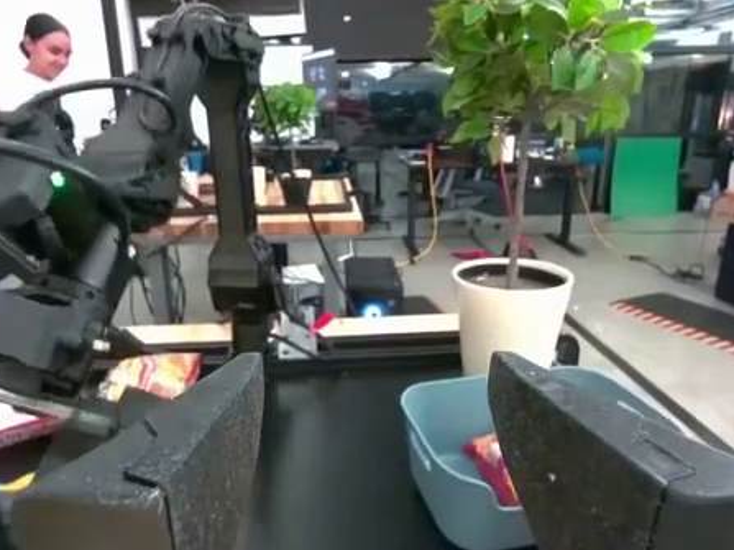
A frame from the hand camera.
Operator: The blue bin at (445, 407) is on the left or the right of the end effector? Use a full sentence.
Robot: Aligning the TCP with the blue bin at (445, 407) requires a shift to the right.
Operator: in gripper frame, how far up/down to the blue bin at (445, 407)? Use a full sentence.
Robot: For the arm to point straight at the blue bin at (445, 407), its up/down shift in the end effector's frame is 22.2 cm down.
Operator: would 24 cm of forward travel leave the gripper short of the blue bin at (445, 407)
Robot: Yes.
